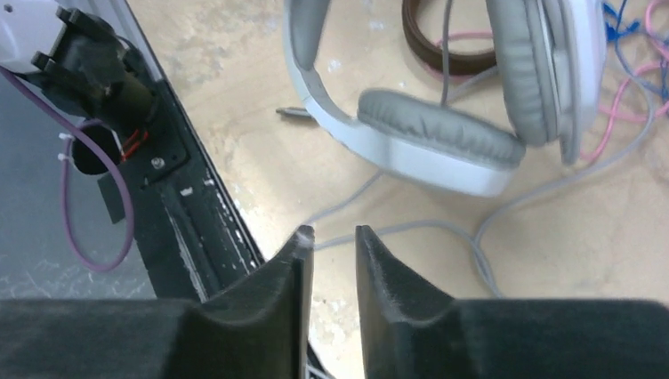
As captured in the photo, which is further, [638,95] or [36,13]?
[638,95]

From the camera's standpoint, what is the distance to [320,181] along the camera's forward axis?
0.413m

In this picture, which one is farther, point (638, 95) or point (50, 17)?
point (638, 95)

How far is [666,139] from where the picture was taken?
0.347 meters

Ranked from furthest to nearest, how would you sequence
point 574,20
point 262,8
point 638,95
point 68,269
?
point 262,8
point 68,269
point 638,95
point 574,20

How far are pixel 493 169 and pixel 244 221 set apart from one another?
27.7 cm

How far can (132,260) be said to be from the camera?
0.429 m

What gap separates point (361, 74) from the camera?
1.442 feet

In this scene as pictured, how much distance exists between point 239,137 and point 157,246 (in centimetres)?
15.3

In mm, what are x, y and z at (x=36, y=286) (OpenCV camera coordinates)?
(-348, 114, 448)

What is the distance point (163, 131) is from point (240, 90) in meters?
0.105

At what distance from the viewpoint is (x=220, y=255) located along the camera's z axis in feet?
1.347

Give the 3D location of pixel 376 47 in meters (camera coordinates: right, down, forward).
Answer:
(0.049, -0.163, 0.445)

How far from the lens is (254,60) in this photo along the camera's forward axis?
1.575ft

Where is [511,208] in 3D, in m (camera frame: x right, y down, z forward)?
(0.166, 0.018, 0.361)

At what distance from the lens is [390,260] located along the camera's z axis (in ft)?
0.342

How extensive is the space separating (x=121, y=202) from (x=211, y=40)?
23.4 cm

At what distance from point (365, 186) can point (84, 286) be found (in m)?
0.336

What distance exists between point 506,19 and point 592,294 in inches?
10.19

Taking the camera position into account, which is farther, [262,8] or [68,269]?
[262,8]

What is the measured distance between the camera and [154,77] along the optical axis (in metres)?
0.504

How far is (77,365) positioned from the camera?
0.031m

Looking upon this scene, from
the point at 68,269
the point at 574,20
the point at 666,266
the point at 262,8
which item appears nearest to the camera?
the point at 574,20
